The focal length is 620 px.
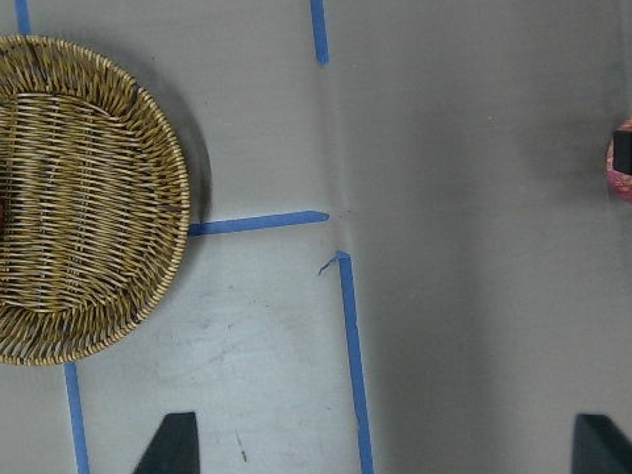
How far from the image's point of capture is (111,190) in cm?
49.6

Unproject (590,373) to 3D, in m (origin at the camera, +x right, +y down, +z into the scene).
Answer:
(0.224, 0.111, 0.498)

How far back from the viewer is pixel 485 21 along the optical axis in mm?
475

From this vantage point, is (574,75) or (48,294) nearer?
(574,75)

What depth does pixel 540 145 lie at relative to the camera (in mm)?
482

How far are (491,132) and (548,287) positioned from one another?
133mm

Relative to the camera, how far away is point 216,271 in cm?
50.4

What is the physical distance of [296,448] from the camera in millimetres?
514

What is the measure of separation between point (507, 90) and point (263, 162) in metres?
0.20

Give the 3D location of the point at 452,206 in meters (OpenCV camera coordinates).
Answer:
(0.109, -0.025, 0.490)

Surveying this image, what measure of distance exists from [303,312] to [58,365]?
0.687ft

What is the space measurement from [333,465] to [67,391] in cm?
23.0

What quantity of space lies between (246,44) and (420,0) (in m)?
0.14

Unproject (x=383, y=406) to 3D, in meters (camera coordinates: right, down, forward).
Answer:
(0.056, 0.140, 0.507)

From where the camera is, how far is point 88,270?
0.50 meters

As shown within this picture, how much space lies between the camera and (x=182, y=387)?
0.51 metres

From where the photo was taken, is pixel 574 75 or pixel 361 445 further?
pixel 361 445

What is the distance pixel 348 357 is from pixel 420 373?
0.199ft

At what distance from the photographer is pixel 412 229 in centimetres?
49.4

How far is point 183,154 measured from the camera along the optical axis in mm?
497
